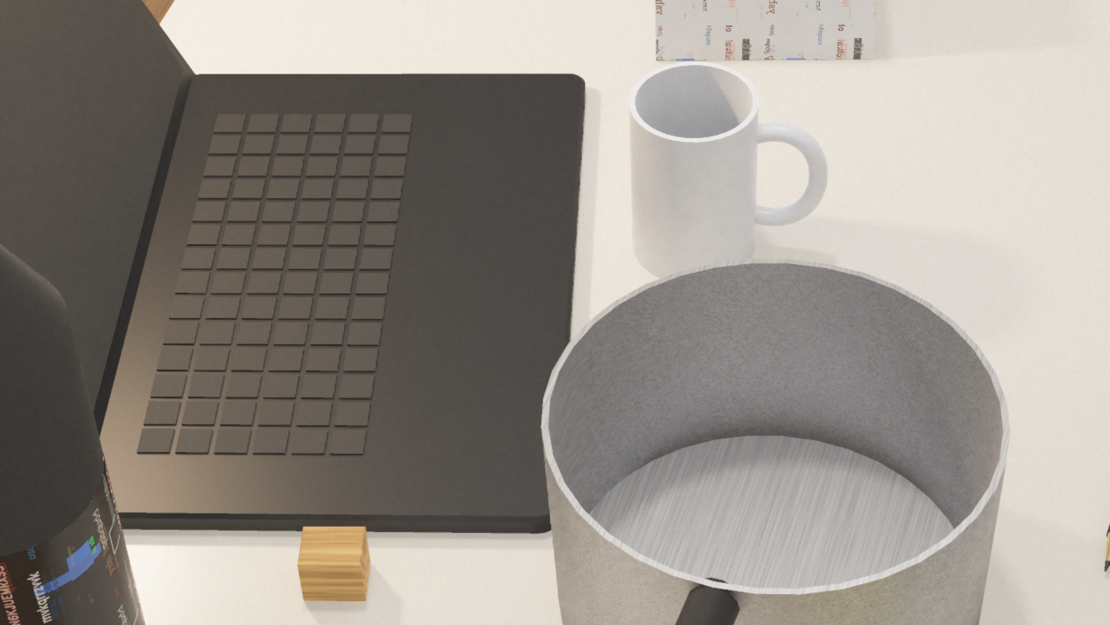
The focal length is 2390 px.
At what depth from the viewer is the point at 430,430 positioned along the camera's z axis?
116.9 cm

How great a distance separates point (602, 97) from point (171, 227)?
0.262 meters

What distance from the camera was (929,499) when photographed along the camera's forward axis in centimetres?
113.4

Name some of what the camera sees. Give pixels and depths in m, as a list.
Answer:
- mug (706,175): 1.204 m
- pot (773,454): 1.159 m

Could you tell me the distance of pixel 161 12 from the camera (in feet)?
9.319

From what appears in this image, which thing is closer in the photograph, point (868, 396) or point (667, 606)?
point (667, 606)

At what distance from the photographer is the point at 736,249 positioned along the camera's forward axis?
1.248m

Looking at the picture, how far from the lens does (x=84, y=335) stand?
3.898 feet

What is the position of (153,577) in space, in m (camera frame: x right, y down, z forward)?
(-0.189, 0.125, 1.122)

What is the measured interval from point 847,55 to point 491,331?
12.14 inches

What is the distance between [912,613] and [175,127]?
56.0cm

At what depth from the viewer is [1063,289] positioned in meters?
1.241

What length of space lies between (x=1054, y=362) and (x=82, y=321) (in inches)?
19.21

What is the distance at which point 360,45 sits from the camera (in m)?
1.419

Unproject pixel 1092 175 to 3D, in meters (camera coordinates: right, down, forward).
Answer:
(0.294, -0.075, 1.306)

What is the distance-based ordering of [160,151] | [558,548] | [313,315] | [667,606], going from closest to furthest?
1. [667,606]
2. [558,548]
3. [313,315]
4. [160,151]

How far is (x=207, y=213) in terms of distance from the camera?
50.89 inches

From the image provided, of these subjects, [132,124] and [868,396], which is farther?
[132,124]
